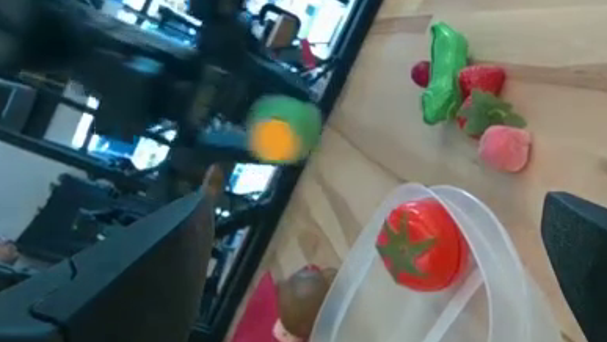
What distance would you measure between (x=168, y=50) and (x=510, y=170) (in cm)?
23.3

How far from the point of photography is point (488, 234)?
249 millimetres

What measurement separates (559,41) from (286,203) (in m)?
0.509

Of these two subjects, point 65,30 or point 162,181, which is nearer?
point 65,30

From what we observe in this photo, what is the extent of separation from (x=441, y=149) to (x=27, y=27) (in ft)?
0.982

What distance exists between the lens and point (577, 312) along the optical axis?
0.312 ft

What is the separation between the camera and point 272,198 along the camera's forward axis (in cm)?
77.3

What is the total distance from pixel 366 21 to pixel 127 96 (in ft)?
1.617

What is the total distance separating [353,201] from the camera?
0.541 m

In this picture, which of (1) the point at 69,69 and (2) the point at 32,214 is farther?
(2) the point at 32,214

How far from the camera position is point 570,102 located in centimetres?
29.1

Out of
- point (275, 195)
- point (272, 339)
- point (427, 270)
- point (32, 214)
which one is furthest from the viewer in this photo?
point (32, 214)

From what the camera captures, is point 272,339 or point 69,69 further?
point 272,339

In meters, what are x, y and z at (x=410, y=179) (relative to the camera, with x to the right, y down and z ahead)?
(0.093, 0.007, 0.442)

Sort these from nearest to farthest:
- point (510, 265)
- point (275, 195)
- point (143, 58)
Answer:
point (510, 265) < point (143, 58) < point (275, 195)

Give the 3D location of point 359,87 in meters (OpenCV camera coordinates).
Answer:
(0.074, -0.110, 0.659)

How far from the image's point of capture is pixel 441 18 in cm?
50.2

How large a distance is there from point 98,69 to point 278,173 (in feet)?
1.591

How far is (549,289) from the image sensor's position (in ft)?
0.847

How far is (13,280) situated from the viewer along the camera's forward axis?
0.718m

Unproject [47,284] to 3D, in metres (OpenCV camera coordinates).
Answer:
(-0.033, 0.014, 0.070)

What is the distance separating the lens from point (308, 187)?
2.289 ft

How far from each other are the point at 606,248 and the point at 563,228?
14 millimetres
